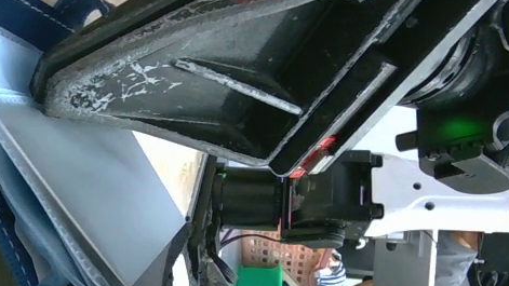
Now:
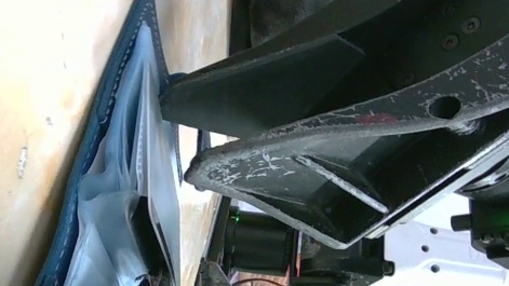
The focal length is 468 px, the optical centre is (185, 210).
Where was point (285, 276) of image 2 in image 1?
[277, 230]
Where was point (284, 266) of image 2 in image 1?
[275, 219]
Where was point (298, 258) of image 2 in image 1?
[289, 211]
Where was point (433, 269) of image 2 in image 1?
[428, 207]
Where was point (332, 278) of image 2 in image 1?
[322, 228]
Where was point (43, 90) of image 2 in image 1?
out of view
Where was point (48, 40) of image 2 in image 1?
out of view
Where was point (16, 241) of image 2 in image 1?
out of view
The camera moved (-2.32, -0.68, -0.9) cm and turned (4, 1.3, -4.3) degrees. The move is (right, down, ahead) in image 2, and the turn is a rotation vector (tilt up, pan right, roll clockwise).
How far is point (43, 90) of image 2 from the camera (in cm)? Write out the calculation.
Match in image 1: out of view, so can't triangulate
Depth by eye: about 9.7 cm
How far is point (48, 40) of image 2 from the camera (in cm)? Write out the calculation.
Match in image 1: out of view, so can't triangulate
Depth by eye: about 9.6 cm
